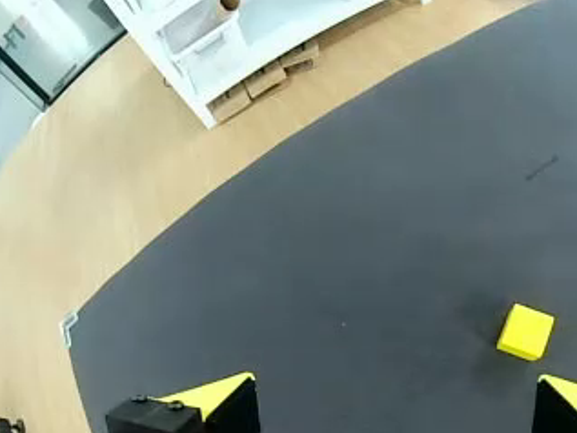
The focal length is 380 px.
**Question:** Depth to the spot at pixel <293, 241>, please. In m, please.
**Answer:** 0.340

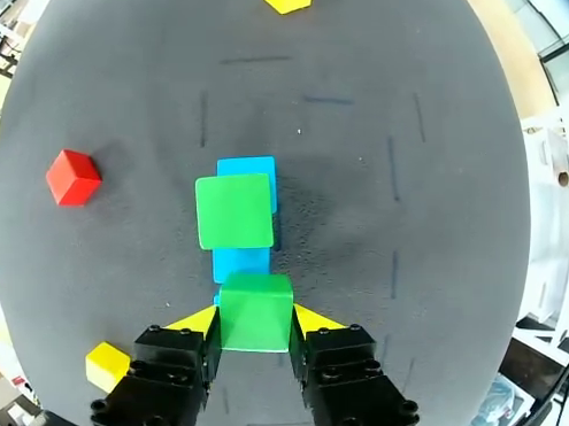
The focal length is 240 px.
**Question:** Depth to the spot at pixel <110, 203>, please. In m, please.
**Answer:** 0.147

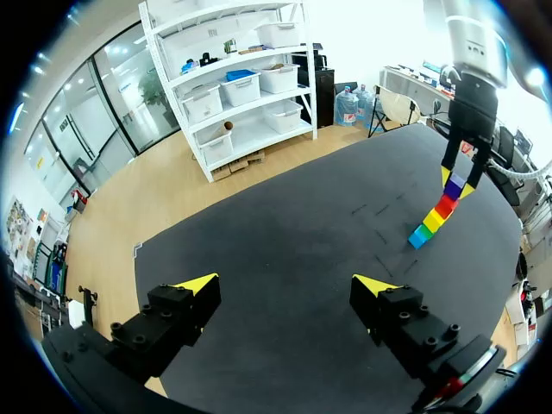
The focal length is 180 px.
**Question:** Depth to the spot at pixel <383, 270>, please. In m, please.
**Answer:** 0.278

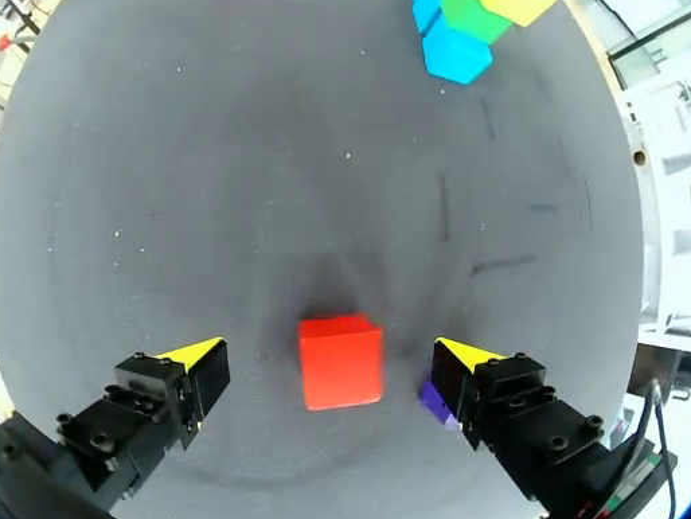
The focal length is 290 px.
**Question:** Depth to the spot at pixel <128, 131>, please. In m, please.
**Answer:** 0.106

